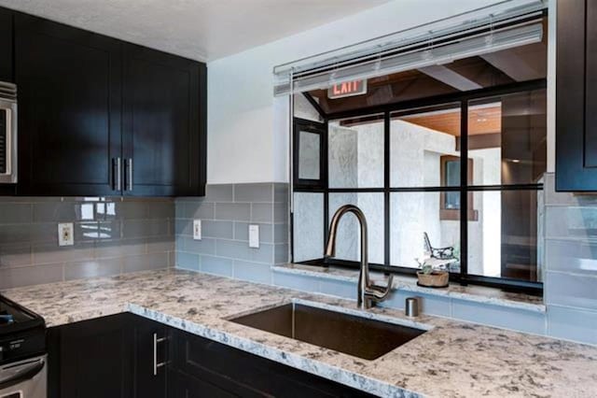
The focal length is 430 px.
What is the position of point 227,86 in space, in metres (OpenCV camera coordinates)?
(-0.40, -0.64, 2.41)

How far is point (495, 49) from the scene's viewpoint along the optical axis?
4.80 feet

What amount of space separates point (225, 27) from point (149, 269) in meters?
1.46

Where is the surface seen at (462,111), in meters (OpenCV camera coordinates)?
(0.71, -0.38, 1.84)

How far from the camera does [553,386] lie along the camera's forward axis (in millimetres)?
1035

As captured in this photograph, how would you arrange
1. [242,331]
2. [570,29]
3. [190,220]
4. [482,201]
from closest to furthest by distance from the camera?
1. [570,29]
2. [242,331]
3. [482,201]
4. [190,220]

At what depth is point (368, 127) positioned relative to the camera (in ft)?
7.20

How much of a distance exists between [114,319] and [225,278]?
2.26 ft

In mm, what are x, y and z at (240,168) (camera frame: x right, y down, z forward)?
(-319, -166, 2336)

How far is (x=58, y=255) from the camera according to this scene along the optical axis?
2.20m

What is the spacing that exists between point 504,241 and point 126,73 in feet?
6.38

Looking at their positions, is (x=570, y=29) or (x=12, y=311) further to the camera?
(x=12, y=311)

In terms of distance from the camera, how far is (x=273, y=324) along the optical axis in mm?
1827

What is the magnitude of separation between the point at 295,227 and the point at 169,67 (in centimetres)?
111

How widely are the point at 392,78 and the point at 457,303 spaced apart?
1.08m

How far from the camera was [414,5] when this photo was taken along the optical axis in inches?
64.8

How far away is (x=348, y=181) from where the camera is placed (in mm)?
2268

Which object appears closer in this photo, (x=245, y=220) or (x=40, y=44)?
(x=40, y=44)

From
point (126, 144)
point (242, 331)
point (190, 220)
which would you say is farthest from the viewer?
point (190, 220)

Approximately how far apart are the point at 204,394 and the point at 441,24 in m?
1.62

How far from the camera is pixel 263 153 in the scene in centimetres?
222

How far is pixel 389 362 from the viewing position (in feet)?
3.87

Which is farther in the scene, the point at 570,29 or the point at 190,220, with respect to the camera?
the point at 190,220
